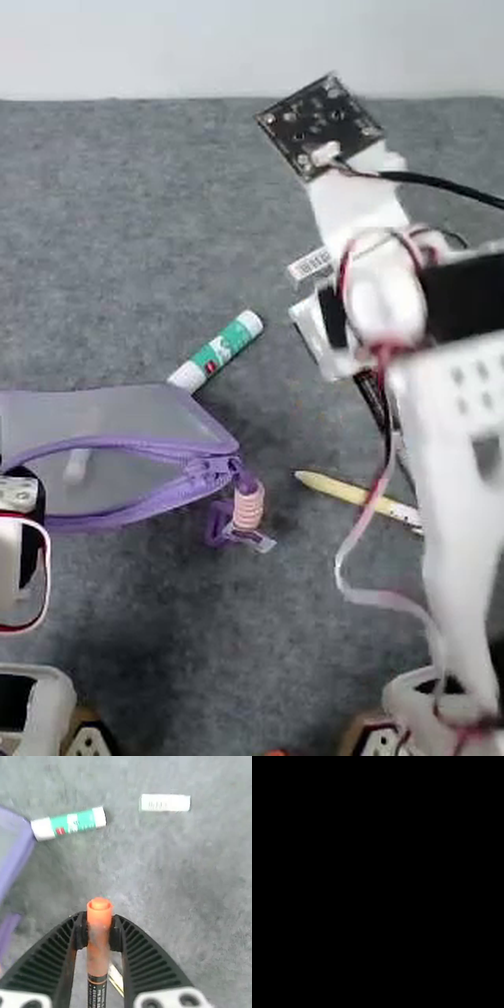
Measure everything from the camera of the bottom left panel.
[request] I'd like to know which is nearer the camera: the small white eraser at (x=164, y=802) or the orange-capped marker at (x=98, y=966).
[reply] the orange-capped marker
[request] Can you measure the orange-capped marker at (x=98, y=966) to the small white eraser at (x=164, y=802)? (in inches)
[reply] 9.5 inches
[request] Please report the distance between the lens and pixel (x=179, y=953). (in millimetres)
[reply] 303 millimetres
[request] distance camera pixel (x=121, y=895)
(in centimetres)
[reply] 29.5 centimetres
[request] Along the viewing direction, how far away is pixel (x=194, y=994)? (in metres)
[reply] 0.075 metres
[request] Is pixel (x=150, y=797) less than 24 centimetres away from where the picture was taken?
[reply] no
